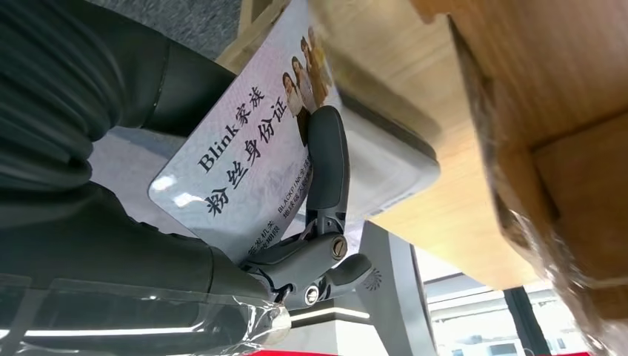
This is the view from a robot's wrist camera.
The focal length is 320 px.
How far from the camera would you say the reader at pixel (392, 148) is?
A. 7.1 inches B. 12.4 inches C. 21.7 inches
A
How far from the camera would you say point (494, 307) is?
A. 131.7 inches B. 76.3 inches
A
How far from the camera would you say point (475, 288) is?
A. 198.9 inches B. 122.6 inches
B
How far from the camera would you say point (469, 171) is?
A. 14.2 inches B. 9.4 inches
B
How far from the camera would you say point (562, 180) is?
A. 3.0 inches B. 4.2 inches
B
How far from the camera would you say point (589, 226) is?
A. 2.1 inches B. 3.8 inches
B
